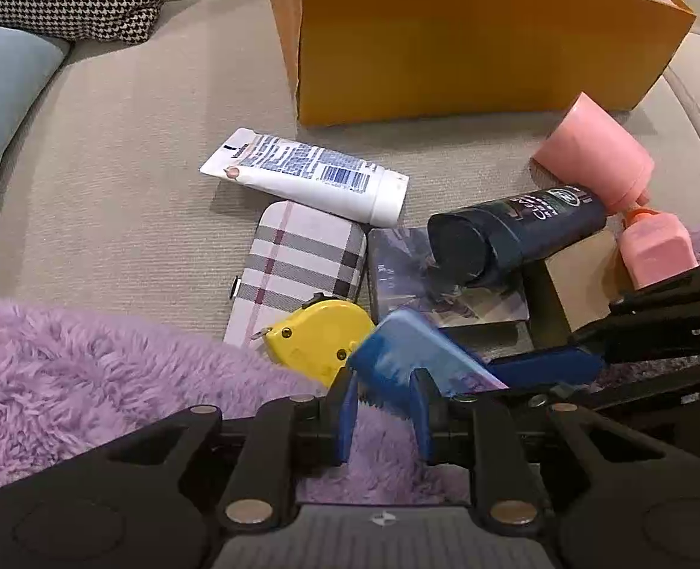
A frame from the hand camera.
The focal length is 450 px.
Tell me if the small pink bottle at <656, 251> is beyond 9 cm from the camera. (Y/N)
Y
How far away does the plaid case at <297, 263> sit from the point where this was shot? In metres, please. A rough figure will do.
0.22 m
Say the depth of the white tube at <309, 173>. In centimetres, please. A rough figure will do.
22 cm
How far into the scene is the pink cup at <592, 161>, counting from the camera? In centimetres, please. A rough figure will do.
23 cm
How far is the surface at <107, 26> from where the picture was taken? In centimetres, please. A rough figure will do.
27 cm
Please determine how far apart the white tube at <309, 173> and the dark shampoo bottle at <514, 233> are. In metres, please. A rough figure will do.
0.10 m
